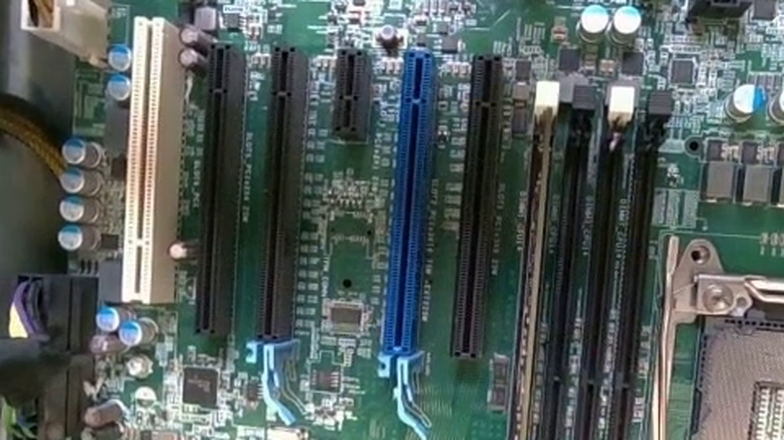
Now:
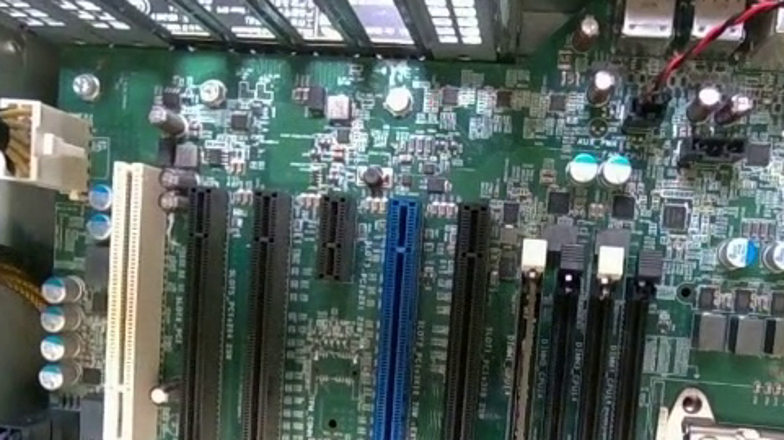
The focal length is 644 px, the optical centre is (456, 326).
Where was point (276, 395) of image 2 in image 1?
[292, 255]
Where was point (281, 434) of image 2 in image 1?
[296, 294]
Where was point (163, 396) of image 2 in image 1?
[182, 251]
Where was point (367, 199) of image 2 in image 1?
[383, 60]
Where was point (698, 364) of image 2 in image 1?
[706, 216]
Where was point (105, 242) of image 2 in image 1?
[124, 102]
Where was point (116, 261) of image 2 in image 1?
[136, 116]
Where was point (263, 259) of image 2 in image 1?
[281, 114]
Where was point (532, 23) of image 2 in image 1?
out of view
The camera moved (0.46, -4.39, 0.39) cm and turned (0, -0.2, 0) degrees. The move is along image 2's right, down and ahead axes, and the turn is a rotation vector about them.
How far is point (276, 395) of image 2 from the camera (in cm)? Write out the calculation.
Match in image 1: (292, 255)
Lens distortion: small
Corrected for the turn = (292, 255) rotated by (0, 0.2, 0) degrees = (294, 255)
Disparity in y = 255 - 395 = -140 px
Pixels from centre = 255 - 326 = -71 px
Depth = (focal length * move down - pixels from centre * move ahead) / disparity = (644 * (-4.39) - (-71) * 0.39) / (-140) = (-2827.16 - (-27.69)) / (-140) = -2799.47 / (-140) = 20.0 cm
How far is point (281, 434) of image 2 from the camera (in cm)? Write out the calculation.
Match in image 1: (296, 294)
Lens distortion: small
Corrected for the turn = (296, 294) rotated by (0, 0.2, 0) degrees = (298, 294)
Disparity in y = 294 - 434 = -140 px
Pixels from centre = 294 - 326 = -32 px
Depth = (focal length * move down - pixels from centre * move ahead) / disparity = (644 * (-4.39) - (-32) * 0.39) / (-140) = (-2827.16 - (-12.48)) / (-140) = -2814.68 / (-140) = 20.1 cm
